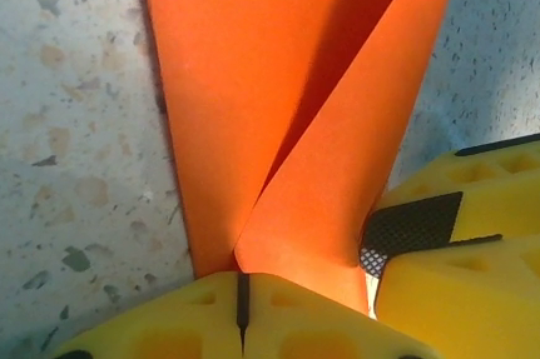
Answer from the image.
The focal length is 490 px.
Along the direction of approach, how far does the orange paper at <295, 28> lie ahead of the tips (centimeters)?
2 cm more.

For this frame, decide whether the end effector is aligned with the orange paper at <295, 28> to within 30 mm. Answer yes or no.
no

